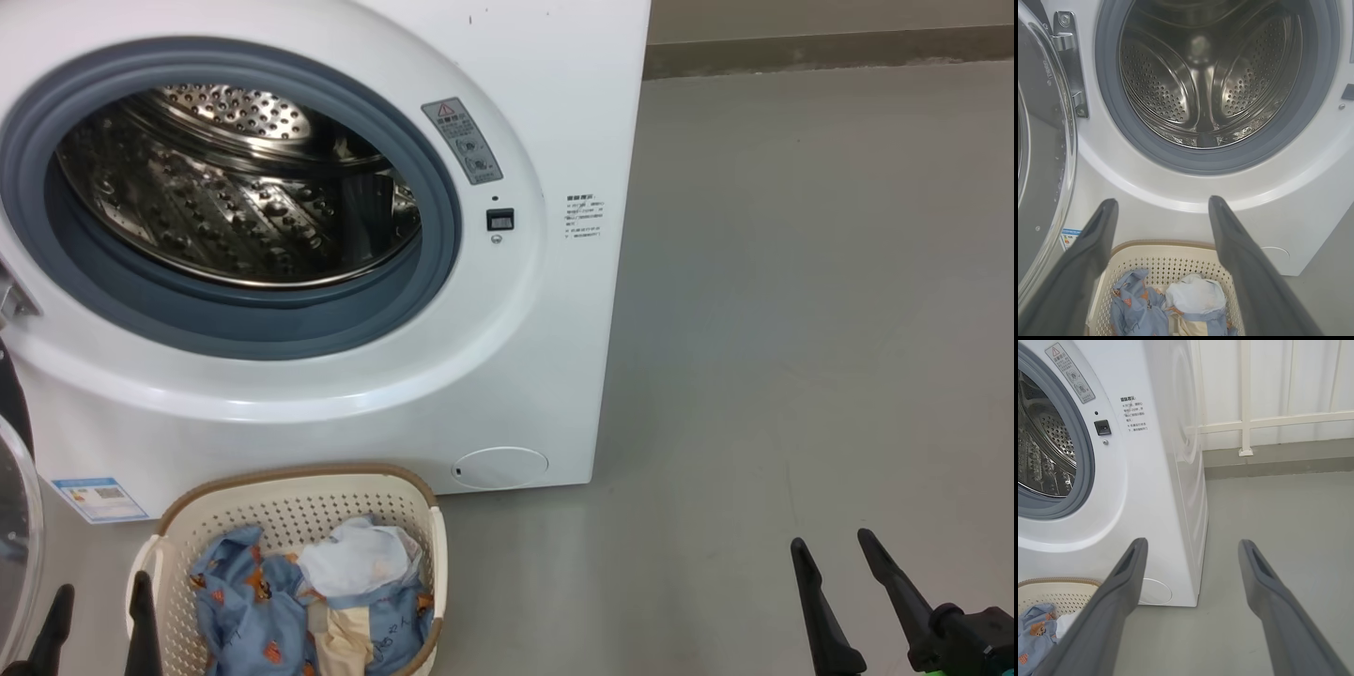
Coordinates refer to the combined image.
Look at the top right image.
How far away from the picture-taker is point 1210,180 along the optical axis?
0.429 meters

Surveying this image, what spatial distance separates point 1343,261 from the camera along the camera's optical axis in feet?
2.147

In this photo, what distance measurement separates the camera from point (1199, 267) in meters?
0.511

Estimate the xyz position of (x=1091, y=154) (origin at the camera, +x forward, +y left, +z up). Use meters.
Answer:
(0.384, 0.161, 0.023)

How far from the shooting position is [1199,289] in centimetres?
46.8

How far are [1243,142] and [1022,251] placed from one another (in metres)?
0.356

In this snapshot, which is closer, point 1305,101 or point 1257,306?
point 1257,306

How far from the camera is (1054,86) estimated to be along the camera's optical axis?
0.258m

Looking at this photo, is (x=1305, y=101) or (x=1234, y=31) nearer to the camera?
(x=1305, y=101)

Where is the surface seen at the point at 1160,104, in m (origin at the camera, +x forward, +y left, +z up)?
(0.627, 0.070, 0.174)

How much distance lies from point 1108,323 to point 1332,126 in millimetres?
507

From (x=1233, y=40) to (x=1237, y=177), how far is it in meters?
0.347

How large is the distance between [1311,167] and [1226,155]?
14.2 centimetres

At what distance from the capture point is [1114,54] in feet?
0.977

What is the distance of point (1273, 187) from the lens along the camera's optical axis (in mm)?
432

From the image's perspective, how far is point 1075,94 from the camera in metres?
0.313

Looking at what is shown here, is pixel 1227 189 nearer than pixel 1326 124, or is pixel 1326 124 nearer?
pixel 1326 124

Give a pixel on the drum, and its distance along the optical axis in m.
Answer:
(1207, 75), 0.616 m
